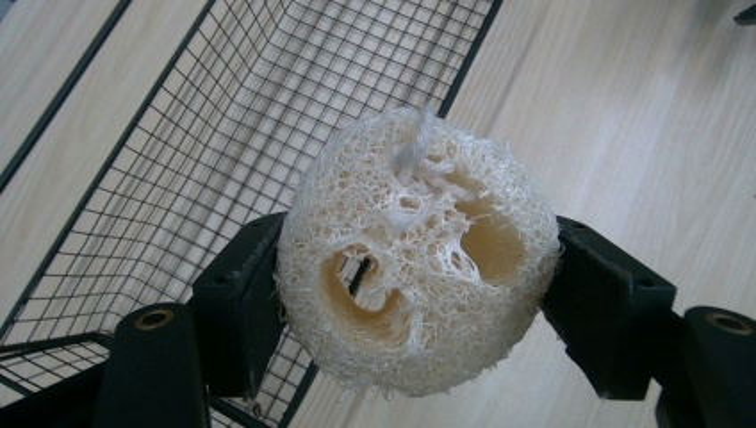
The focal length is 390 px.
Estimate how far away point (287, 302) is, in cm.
7.6
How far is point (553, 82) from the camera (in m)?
0.28
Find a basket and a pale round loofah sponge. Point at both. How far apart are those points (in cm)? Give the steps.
Basket: at (284, 68), depth ≈ 29.0 cm
Pale round loofah sponge: at (418, 200), depth ≈ 6.8 cm
Gap in the image plane ≈ 13.2 cm
Depth gap = 29.0 - 6.8 = 22.2 cm
Straight-line distance = √(gap in the image plane² + depth gap²) = √(13.2² + 22.2²) = 25.8 cm
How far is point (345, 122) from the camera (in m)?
0.28
